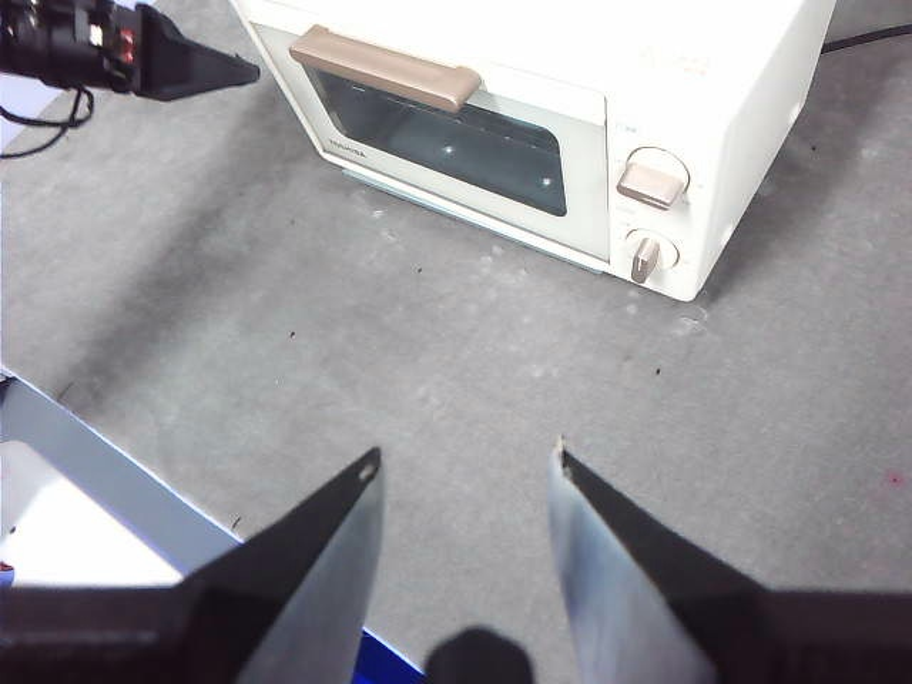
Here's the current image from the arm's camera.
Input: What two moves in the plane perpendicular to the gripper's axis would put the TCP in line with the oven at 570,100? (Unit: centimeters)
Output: To center the oven at 570,100 on the tool axis, the gripper moves 5.7 centimeters to the right and 6.7 centimeters up.
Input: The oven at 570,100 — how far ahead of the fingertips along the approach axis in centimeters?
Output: 26.2 centimeters from the fingertips.
